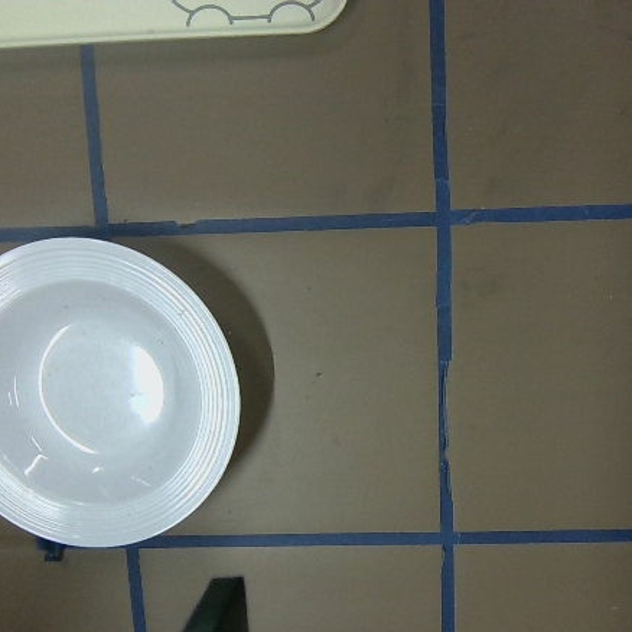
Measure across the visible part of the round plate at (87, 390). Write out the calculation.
True span: about 21.9 cm
Edge pixels: (85, 240), (85, 544)
Span in the image = 544 - 240 = 304 px
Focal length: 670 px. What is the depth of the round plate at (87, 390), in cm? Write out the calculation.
Distance from the camera = focal length * true span / span in the image = 670 * 21.9 / 304 = 48.3 cm
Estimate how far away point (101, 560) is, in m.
0.521
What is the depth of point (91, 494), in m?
0.489
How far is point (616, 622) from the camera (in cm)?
51.3
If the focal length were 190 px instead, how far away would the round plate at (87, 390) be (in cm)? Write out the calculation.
Distance from the camera = focal length * true span / span in the image = 190 * 21.9 / 304 = 13.7 cm
